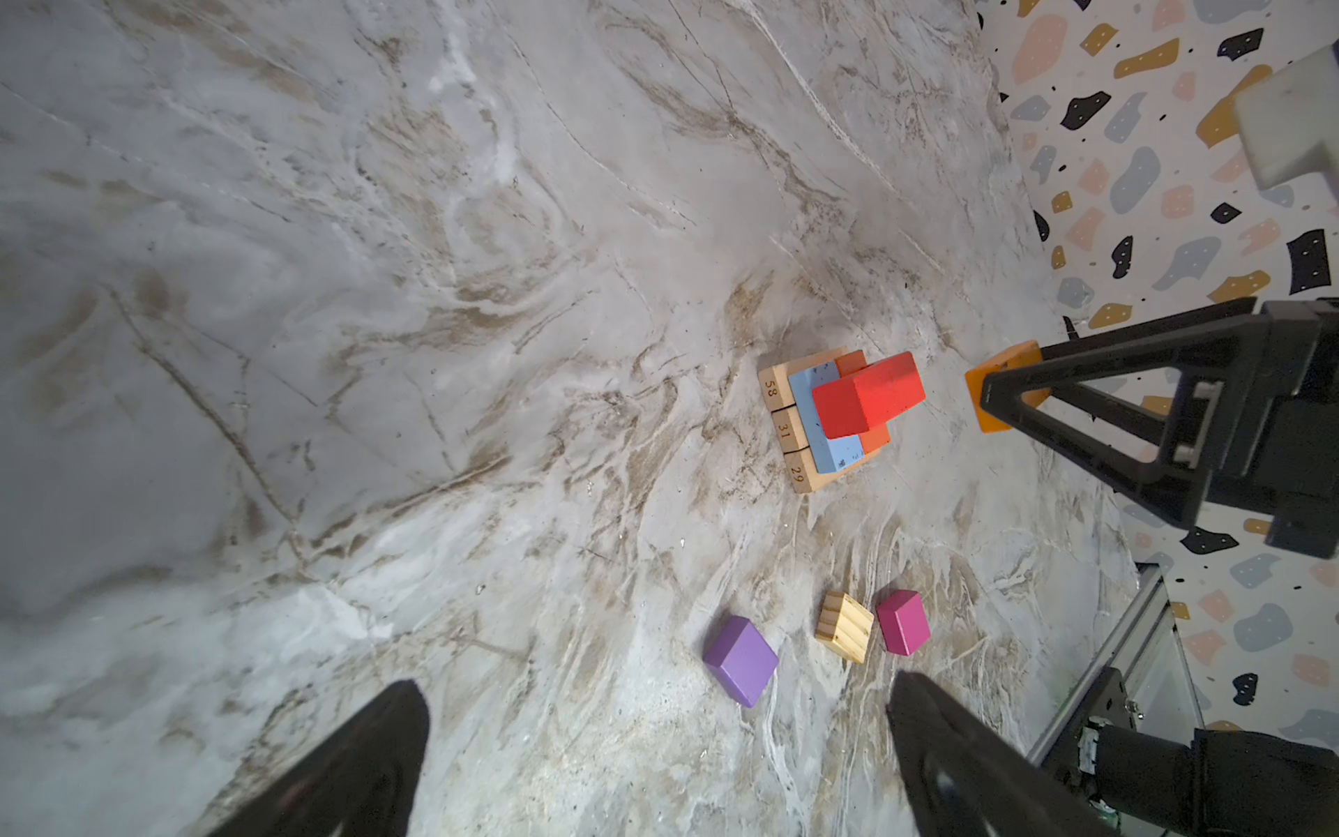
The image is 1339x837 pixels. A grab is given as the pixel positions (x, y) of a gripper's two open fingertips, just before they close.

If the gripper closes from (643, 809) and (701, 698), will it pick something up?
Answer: No

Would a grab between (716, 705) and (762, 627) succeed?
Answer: Yes

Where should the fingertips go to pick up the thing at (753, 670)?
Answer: [[709, 704], [761, 619]]

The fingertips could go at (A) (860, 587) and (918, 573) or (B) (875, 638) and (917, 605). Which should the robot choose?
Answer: B

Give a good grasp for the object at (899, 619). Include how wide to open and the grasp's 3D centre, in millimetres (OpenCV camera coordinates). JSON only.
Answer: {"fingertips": [[865, 646], [925, 601]], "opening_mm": 75, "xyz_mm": [160, 120, 329]}

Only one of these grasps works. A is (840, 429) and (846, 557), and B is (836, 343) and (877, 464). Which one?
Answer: B

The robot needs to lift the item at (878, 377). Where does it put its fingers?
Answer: [[844, 341], [859, 473]]

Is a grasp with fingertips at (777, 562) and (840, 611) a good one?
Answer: No

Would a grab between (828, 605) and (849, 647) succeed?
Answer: No

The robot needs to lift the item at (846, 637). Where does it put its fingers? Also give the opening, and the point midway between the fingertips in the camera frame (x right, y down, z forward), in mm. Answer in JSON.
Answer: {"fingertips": [[815, 582], [861, 669]], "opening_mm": 63, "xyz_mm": [110, 112, 300]}

